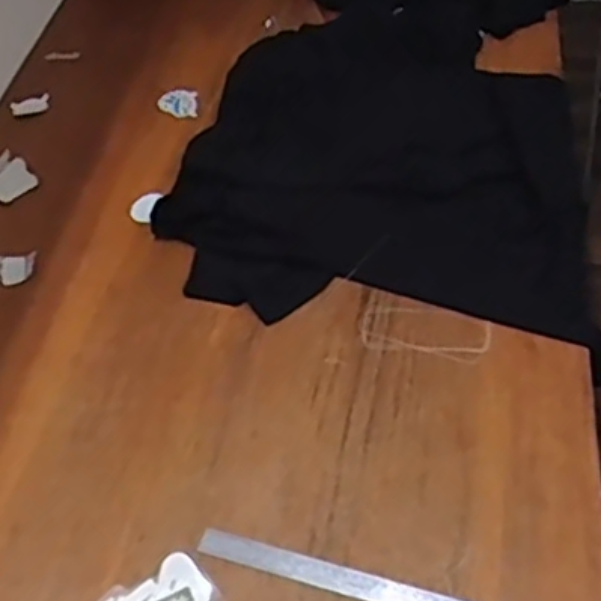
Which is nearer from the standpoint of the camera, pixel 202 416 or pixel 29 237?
pixel 202 416

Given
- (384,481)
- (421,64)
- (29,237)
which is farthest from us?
(421,64)

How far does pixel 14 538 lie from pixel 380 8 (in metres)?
0.948

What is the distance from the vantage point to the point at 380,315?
3.471 feet

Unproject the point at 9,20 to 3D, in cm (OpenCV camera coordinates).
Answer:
(-48.8, -47.3, 146.3)

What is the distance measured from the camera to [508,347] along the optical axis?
39.49 inches

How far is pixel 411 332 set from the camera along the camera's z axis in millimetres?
1038

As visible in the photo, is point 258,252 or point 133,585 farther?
point 258,252

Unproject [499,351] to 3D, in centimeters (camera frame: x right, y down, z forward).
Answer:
(23.2, 5.9, 100.1)

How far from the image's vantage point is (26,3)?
4.940 feet

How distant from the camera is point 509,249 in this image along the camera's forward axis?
104.9 centimetres

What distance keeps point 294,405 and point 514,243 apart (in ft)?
1.096

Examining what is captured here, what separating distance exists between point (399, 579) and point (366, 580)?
3.2cm

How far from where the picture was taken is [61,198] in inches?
49.91

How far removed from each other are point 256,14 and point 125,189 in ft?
1.394

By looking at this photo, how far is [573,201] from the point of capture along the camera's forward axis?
3.688 ft

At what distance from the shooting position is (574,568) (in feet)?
2.722

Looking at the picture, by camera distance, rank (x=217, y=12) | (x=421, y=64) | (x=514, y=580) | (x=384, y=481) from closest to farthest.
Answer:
(x=514, y=580) < (x=384, y=481) < (x=421, y=64) < (x=217, y=12)

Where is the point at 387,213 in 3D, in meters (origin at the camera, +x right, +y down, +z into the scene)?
(0.113, -0.113, 1.107)

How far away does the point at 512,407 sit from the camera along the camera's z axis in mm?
957

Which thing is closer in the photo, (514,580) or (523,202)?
(514,580)

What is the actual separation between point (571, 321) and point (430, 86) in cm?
50.2

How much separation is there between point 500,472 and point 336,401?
0.645ft
